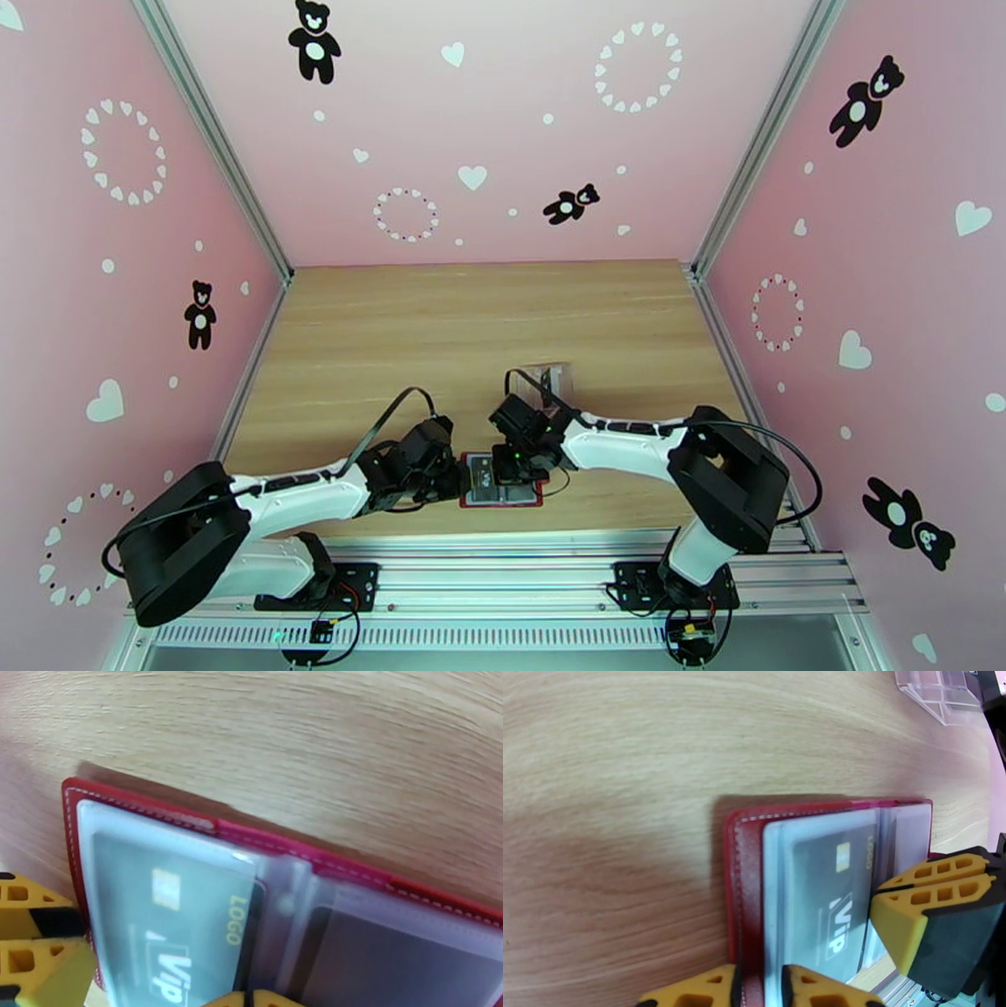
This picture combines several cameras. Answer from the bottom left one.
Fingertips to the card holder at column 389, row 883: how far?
5 cm
